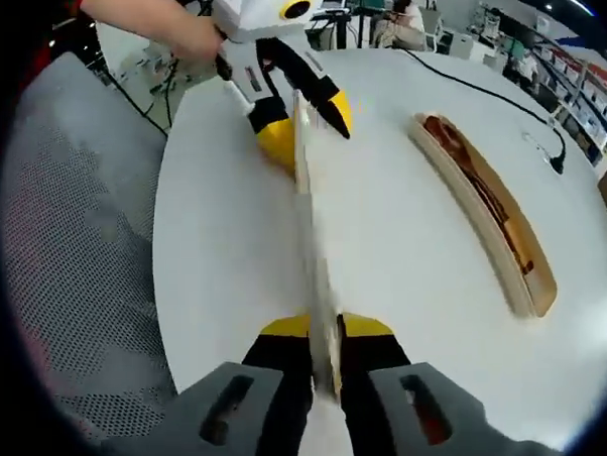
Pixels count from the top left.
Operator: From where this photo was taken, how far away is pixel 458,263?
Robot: 12.9 centimeters.
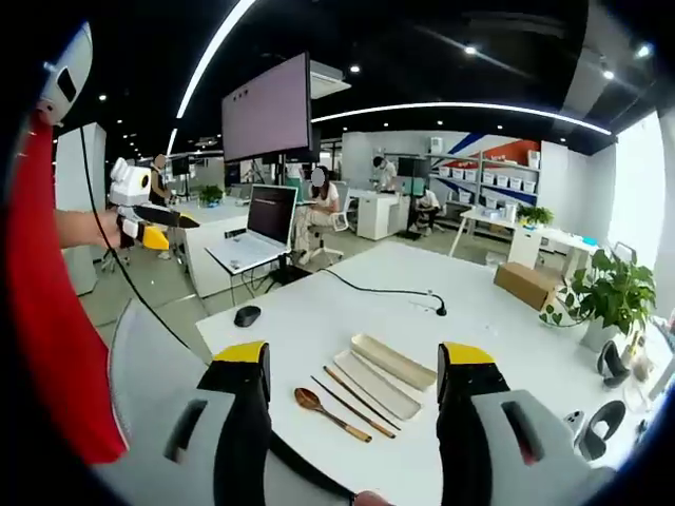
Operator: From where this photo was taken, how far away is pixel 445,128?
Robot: 534.4 centimeters.
